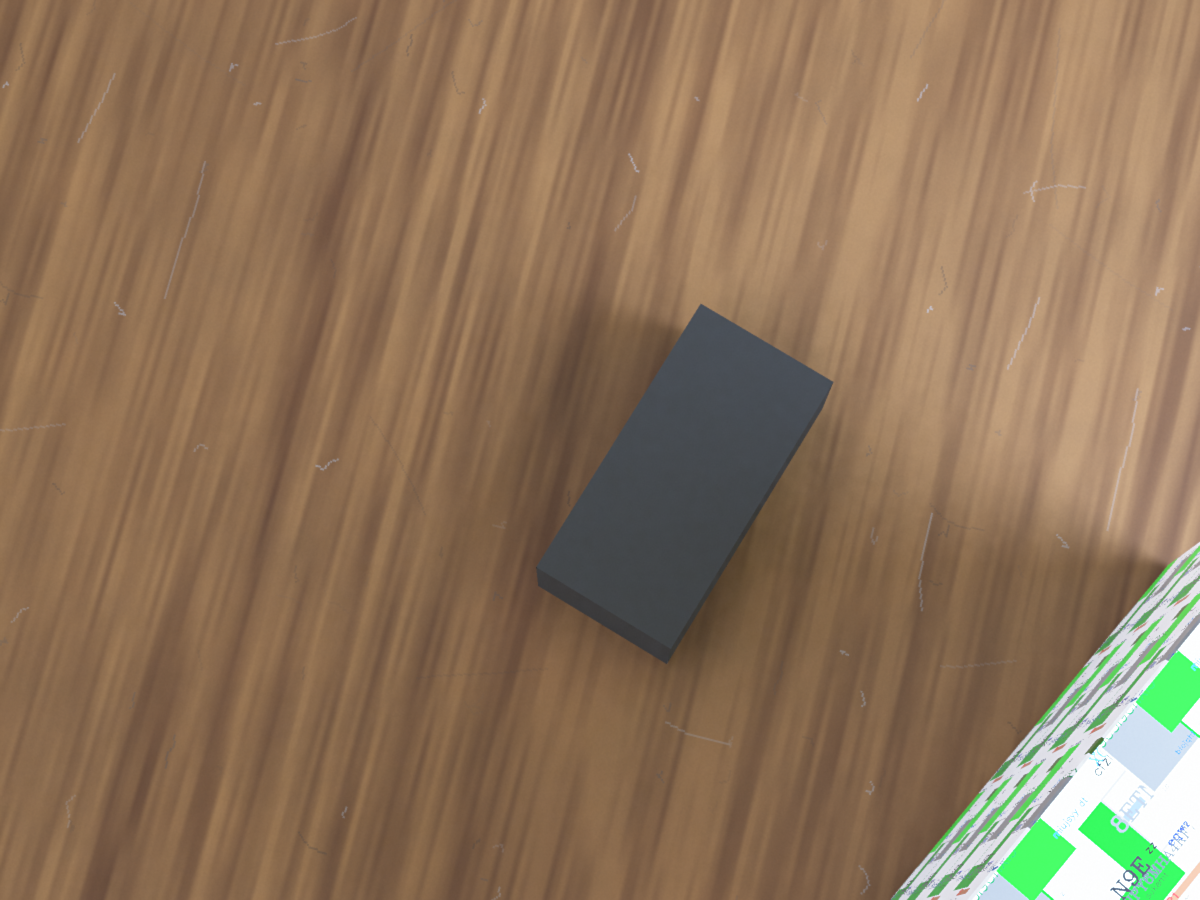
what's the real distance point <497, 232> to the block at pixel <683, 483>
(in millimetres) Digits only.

117

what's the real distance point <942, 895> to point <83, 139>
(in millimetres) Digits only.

395

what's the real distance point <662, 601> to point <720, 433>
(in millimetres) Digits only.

56

